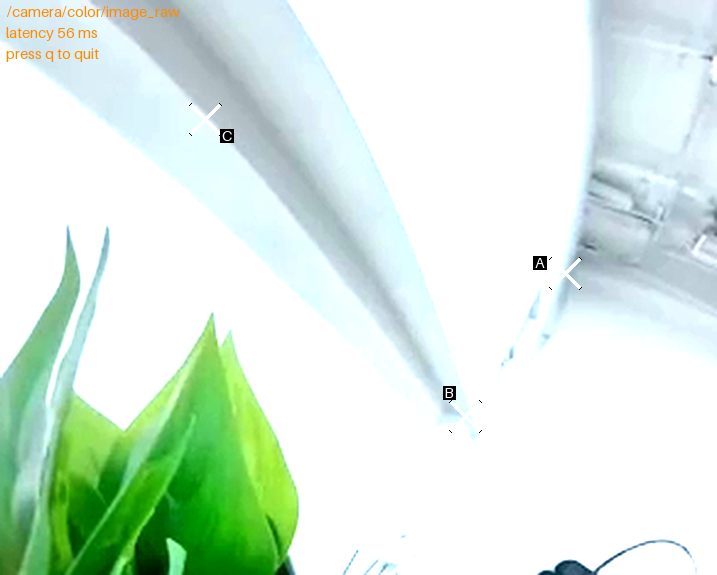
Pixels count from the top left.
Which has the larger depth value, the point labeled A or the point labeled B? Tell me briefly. the point labeled A
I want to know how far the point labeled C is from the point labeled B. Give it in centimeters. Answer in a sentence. I'd say 172.5 cm.
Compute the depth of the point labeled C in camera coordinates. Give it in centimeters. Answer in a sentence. The point labeled C sits about 46.6 cm away.
